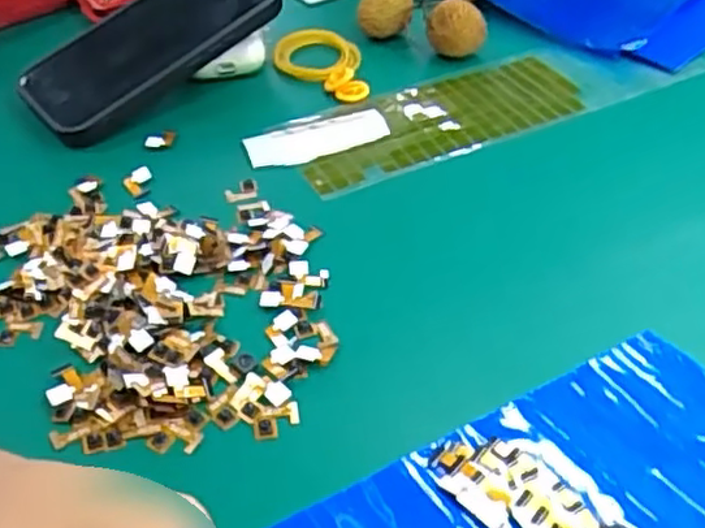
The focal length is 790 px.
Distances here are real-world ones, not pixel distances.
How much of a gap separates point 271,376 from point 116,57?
0.239 metres

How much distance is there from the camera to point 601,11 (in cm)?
55.2

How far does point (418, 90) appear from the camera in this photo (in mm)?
498

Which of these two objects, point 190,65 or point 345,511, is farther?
point 190,65

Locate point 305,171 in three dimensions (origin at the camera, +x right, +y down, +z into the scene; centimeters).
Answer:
(-2.7, -5.0, 42.7)

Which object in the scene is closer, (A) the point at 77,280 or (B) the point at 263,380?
(B) the point at 263,380

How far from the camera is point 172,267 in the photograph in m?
0.362

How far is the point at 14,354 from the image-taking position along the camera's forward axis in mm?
325

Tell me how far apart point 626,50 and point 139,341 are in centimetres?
36.0

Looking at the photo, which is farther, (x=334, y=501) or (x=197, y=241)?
(x=197, y=241)

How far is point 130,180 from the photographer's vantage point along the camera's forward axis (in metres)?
0.411

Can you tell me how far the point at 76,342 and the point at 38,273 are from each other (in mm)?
49

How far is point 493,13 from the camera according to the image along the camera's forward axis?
54.6 centimetres

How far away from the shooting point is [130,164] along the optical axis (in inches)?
16.62

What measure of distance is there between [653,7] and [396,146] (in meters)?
0.221

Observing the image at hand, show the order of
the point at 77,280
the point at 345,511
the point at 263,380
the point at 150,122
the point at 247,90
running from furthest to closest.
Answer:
the point at 247,90 → the point at 150,122 → the point at 77,280 → the point at 263,380 → the point at 345,511

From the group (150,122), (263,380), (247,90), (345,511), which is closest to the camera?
(345,511)

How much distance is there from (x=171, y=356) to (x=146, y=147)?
0.526ft

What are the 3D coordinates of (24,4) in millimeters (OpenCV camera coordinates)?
(-218, -171, 513)

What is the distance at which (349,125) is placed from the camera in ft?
1.476

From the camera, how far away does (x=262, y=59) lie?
1.629ft

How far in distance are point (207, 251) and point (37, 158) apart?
0.145 meters

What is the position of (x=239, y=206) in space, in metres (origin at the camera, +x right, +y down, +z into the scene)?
(-0.059, -0.030, 0.404)
